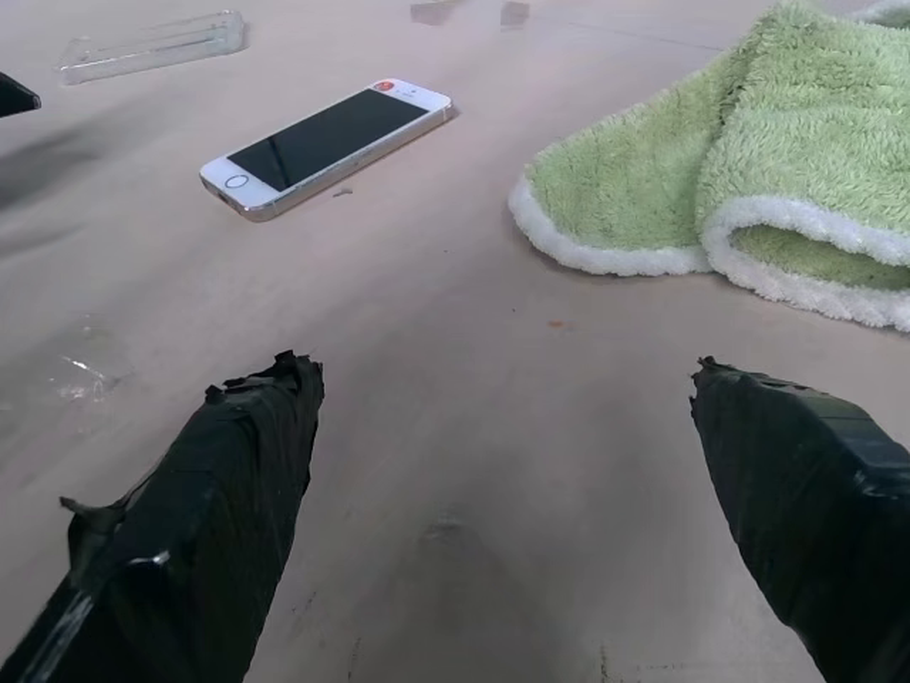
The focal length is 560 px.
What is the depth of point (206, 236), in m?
0.227
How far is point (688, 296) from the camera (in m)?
0.167
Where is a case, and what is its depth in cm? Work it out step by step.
Pixel: (154, 44)
Edges: (59, 65), (246, 28)
Size in the image = √((246 − 59)² + (65 − 28)²) = 191 px
True size ≈ 13.5 cm
Depth = focal length × true size / size in the image = 560 × 13.5 / 191 = 39.6 cm
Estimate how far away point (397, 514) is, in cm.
13.2
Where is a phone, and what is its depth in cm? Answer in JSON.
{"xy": [324, 145], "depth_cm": 25.8}
